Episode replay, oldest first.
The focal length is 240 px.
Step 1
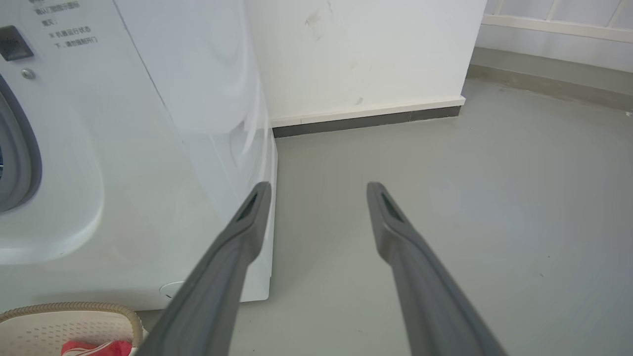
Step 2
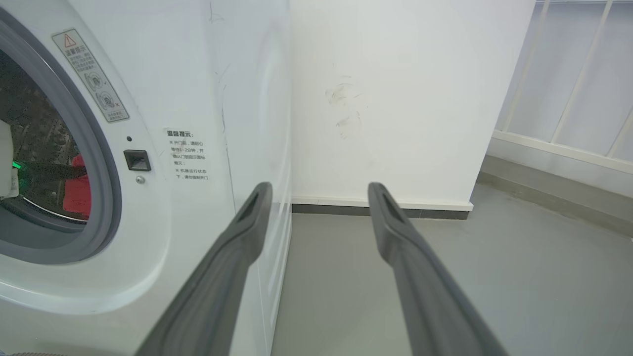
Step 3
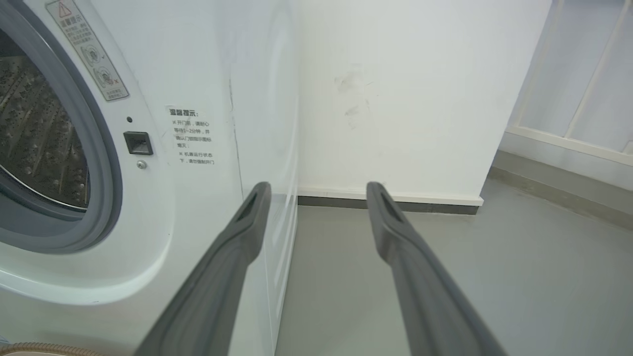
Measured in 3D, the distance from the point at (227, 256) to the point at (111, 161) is 0.251 m.
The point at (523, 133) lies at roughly 1.243 m from the camera.
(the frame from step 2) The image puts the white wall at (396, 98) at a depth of 0.787 m.
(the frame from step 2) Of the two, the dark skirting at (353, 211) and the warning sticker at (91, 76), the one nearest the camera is the warning sticker.
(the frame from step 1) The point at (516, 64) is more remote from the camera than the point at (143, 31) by 0.909 m.
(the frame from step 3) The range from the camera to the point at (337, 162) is 0.887 m.
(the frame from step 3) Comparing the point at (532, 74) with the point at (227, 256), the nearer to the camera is the point at (227, 256).
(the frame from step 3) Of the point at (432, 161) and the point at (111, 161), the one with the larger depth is the point at (432, 161).
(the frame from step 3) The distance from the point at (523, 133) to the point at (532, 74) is 0.289 m.
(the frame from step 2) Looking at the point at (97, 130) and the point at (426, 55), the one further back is the point at (426, 55).
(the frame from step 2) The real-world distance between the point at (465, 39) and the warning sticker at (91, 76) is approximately 0.873 m.
